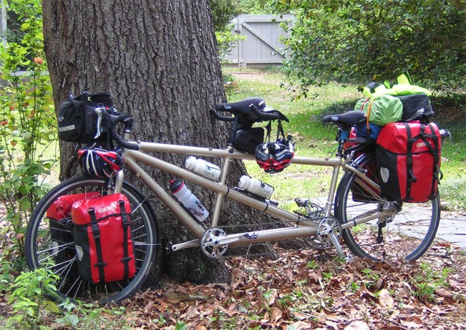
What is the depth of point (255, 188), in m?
3.848
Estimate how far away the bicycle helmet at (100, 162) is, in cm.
324.4
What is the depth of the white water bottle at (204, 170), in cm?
363.7
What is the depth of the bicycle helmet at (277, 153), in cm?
374.0
